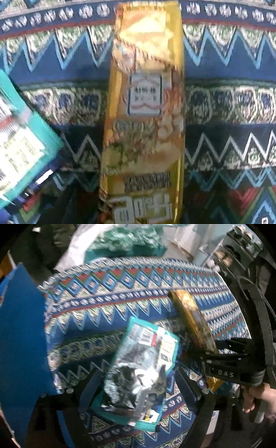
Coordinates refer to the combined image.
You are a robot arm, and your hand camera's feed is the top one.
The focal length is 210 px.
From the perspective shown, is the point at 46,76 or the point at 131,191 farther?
the point at 46,76

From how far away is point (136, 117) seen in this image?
10.4 cm

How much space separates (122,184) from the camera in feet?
0.307

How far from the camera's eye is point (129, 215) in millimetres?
89

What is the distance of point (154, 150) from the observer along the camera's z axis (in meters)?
0.098

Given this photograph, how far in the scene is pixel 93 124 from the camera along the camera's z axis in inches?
5.34

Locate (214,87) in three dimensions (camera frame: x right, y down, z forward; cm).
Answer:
(5.2, -1.7, 13.9)

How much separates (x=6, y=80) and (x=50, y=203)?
0.096 metres

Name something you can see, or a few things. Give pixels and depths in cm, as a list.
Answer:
- long yellow snack bar packet (142,157): 9.7 cm

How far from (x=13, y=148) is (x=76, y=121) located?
0.149 ft

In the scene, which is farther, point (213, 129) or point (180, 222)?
point (213, 129)

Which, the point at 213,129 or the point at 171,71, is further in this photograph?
the point at 213,129

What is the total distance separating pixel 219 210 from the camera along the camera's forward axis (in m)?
0.116

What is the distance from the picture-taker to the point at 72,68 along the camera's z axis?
0.146 m

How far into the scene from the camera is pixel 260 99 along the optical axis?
0.444ft

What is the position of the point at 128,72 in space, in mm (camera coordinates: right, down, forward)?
(-5, -21, 112)

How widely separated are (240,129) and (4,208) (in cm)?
16.2

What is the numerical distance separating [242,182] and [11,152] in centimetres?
14.9
